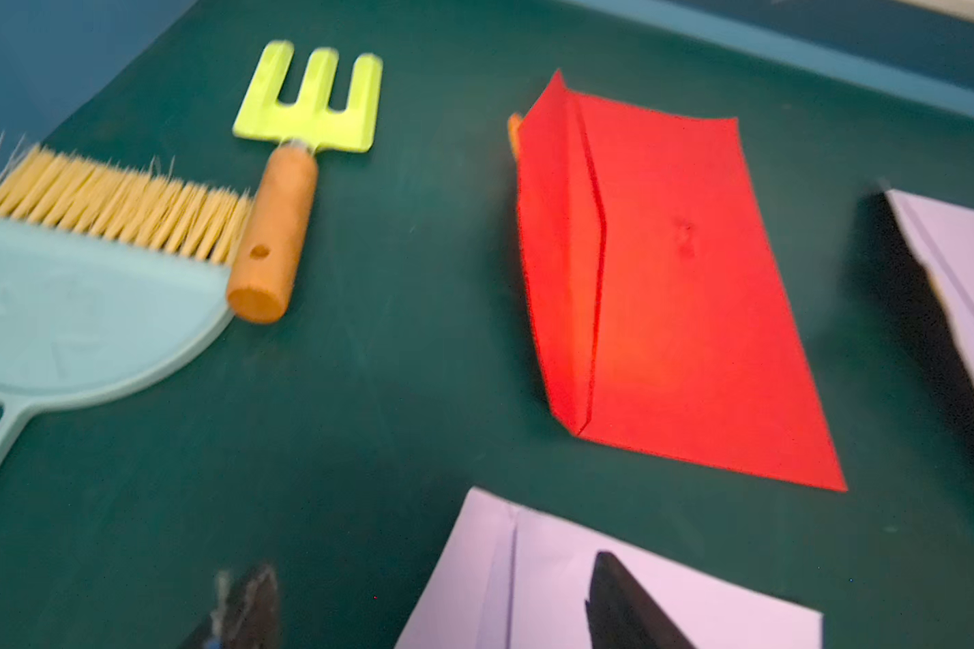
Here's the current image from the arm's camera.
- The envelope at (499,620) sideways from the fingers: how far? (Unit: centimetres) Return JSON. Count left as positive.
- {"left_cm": -2.0}
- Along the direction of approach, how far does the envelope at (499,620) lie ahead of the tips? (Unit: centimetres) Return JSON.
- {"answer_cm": 2.2}
